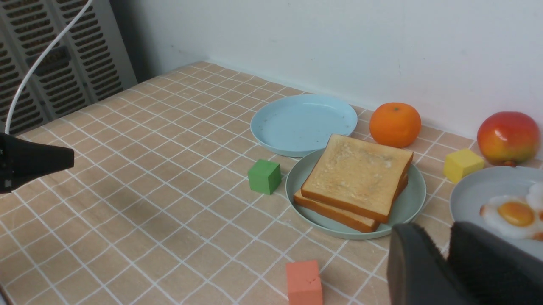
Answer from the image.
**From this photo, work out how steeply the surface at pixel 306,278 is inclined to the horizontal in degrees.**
about 2°

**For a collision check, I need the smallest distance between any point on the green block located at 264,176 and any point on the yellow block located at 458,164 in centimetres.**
about 22.9 cm

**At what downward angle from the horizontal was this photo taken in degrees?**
about 36°

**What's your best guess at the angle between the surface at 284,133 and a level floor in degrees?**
about 0°

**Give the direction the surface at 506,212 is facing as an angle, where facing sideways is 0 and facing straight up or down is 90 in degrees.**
about 82°

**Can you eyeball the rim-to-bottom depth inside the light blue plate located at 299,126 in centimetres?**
about 1.4 cm

